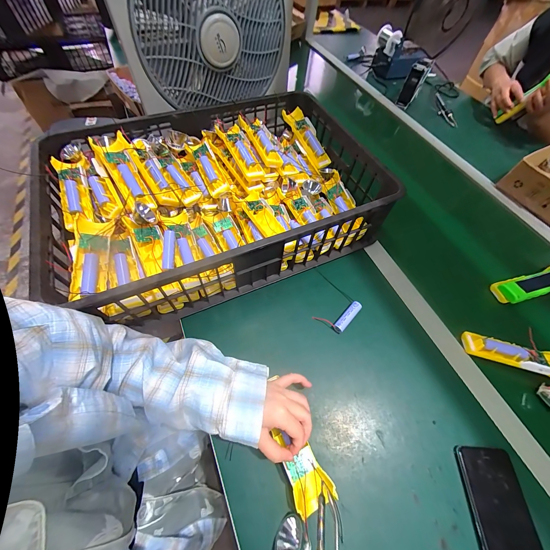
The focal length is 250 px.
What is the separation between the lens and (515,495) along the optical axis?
33.0cm

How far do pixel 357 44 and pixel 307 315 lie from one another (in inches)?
63.78

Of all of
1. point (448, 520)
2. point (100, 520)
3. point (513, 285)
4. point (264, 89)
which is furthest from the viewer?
point (264, 89)

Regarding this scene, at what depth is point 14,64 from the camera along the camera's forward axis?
3.860ft

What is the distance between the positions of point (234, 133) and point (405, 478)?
0.672 m

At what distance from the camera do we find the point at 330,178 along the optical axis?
588 millimetres

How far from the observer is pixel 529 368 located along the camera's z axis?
1.362 feet

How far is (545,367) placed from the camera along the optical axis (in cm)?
41.0

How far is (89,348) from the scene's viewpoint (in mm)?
263

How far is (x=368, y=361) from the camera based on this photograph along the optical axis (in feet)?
1.402

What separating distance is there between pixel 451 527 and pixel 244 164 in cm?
64.2

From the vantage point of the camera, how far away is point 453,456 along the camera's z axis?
1.176 feet

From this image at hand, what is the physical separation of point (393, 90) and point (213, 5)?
0.774 meters

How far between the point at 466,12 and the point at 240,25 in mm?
1371

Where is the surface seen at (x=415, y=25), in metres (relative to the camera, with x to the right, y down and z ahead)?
(0.690, -1.224, 1.236)

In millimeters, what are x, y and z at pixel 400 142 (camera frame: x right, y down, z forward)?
(515, -542, 1033)

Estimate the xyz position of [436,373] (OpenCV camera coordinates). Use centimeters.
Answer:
(27.0, 16.4, 42.0)

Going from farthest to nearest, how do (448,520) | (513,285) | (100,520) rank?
(513,285), (448,520), (100,520)

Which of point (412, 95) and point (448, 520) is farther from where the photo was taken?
point (412, 95)

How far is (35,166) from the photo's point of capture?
1.386ft

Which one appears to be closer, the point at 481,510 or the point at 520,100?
the point at 481,510

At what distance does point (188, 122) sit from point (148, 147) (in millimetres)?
108
